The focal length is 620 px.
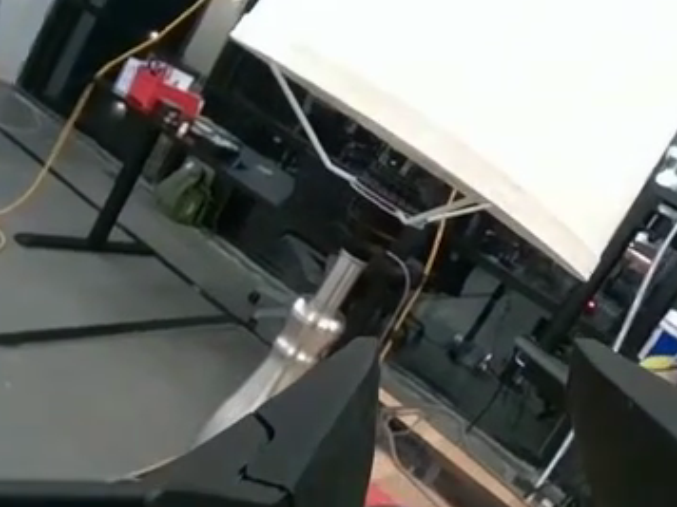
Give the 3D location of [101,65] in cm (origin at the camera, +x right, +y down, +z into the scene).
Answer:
(-154.6, -124.5, 428.1)

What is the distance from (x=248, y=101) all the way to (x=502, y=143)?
12.030 ft

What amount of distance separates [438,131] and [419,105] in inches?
0.57

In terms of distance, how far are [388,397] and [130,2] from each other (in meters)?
4.00

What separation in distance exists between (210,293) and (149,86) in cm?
107.3

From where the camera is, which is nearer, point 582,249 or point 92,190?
point 582,249

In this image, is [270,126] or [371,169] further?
[270,126]

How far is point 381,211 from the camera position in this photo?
375 millimetres

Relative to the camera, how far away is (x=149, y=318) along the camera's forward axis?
2.65 m

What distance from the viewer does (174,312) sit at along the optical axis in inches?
110.02

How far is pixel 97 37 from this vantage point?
4288mm

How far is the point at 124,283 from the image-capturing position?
280.2 centimetres

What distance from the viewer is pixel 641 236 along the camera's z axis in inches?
47.18

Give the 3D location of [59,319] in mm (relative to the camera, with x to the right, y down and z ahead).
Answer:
(-972, 236, 2299)

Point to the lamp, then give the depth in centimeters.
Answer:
(523, 63), 27.4 centimeters

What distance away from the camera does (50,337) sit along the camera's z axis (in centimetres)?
216.9

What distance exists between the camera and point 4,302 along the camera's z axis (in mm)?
2220

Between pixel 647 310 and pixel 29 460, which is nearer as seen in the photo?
pixel 647 310
